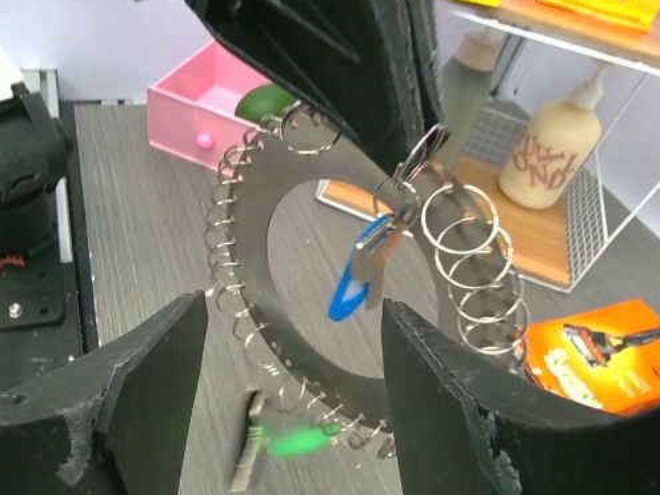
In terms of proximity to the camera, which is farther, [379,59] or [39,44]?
[39,44]

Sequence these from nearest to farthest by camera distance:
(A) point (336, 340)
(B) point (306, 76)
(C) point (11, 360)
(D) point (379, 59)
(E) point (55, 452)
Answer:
(E) point (55, 452) → (D) point (379, 59) → (B) point (306, 76) → (C) point (11, 360) → (A) point (336, 340)

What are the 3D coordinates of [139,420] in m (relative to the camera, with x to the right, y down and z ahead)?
(-0.034, 0.030, 0.090)

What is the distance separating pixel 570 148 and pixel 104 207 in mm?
512

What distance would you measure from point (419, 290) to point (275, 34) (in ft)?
1.341

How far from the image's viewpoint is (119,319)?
1.415 feet

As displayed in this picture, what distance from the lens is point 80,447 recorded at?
0.214ft

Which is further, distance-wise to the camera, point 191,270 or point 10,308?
point 191,270

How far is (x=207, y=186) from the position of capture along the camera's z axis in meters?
0.575

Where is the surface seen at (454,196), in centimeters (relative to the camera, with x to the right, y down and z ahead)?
(3.8, -1.5, 16.1)

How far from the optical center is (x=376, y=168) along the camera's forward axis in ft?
0.576

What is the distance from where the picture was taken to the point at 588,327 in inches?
20.78

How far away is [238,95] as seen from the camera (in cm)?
71.1

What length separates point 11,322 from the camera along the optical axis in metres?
0.397

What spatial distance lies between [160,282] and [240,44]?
34.7 cm

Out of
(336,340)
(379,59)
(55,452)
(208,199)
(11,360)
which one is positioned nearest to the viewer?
(55,452)

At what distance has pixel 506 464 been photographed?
0.206ft

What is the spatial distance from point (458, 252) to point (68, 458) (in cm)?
12.5

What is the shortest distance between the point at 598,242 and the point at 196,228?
415 millimetres

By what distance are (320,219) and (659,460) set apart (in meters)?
0.542

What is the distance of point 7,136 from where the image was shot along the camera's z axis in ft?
1.159

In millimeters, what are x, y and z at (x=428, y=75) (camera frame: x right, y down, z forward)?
(28, -50, 153)

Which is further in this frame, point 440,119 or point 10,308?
point 10,308
